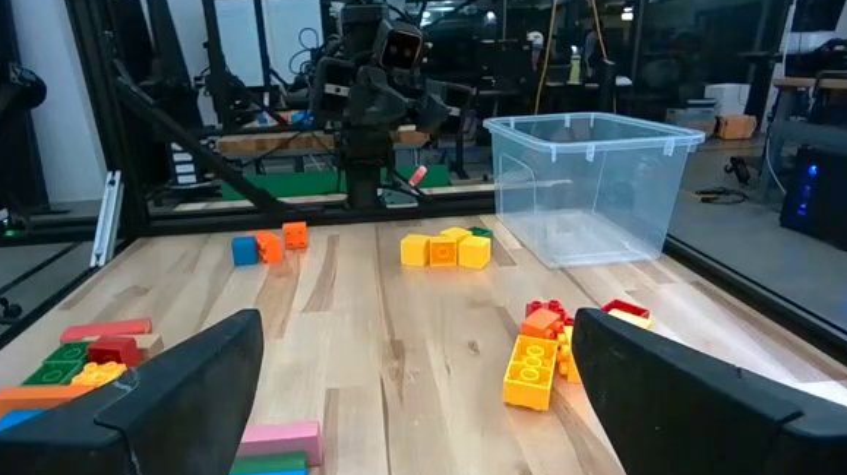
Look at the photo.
- In a left-right flipped copy of this picture, which side would the green cube seen at <56, 373> be on relative to the green block seen at <290, 461>, right or left?
- Right.
- If you average the pixel positions of the green block seen at <290, 461> and the green cube seen at <56, 373>, is the result to the right or left of the green cube seen at <56, 373>?
- Right.
